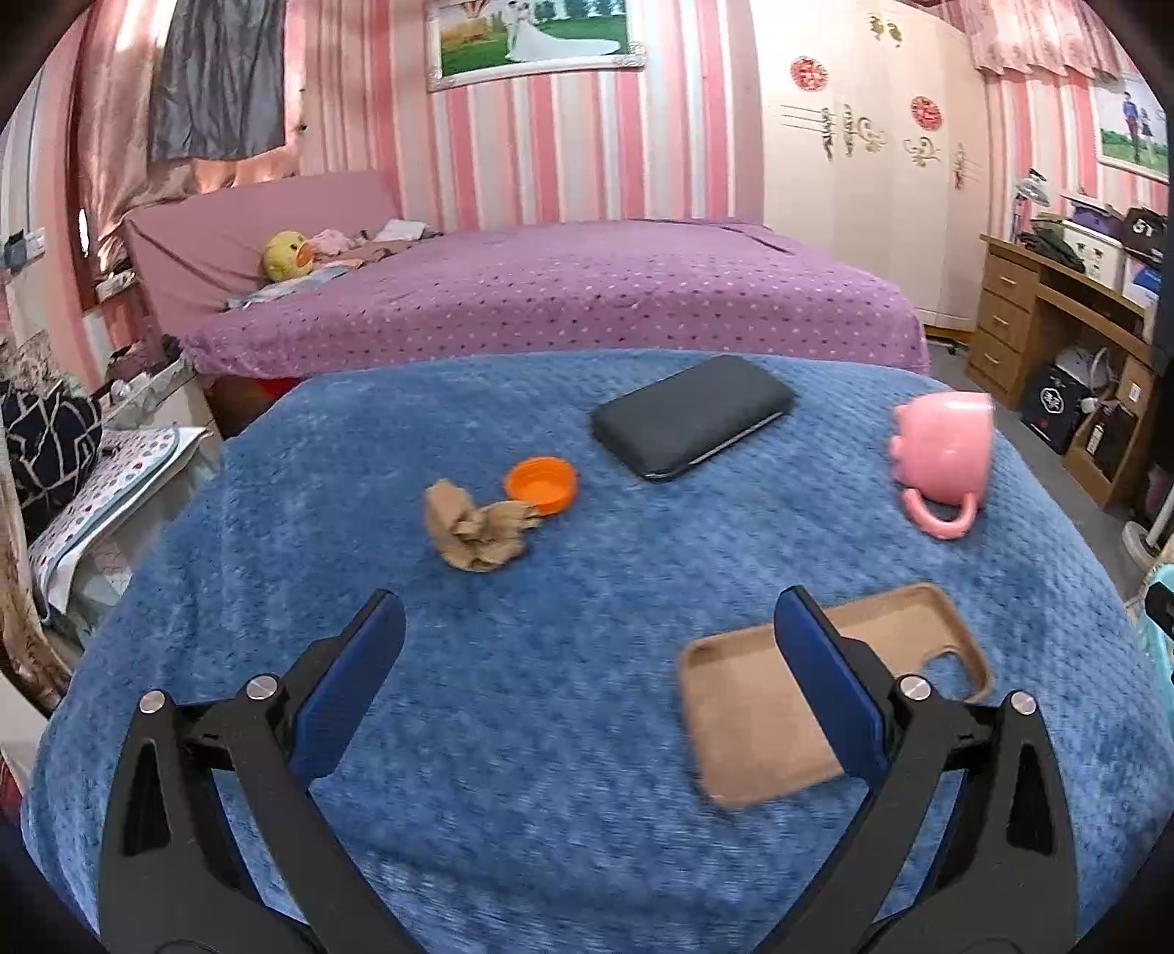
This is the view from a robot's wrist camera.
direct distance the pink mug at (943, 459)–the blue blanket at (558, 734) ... 26.1 centimeters
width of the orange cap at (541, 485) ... 4.3 centimeters
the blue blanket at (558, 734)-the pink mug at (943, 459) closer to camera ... The blue blanket
